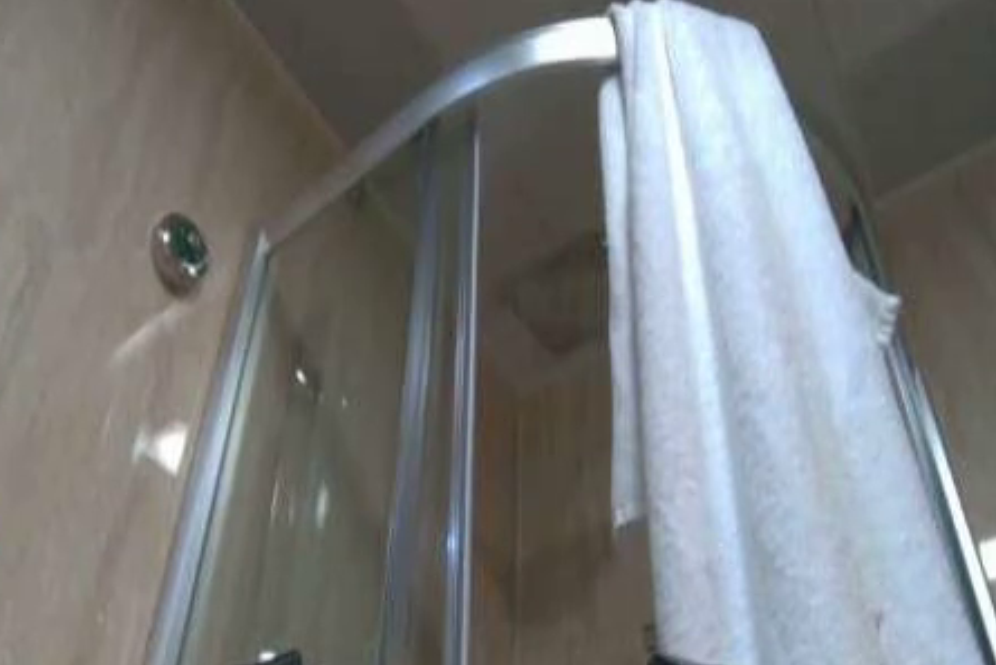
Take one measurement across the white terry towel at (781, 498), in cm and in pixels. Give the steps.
Real size ≈ 21.6 cm
Edge pixels: (650, 536), (914, 460)
Size in pixels = √((914 − 650)² + (536 − 460)²) = 275 px
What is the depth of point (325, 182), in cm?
116.4
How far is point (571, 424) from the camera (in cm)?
179.3
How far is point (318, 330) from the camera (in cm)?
116.9
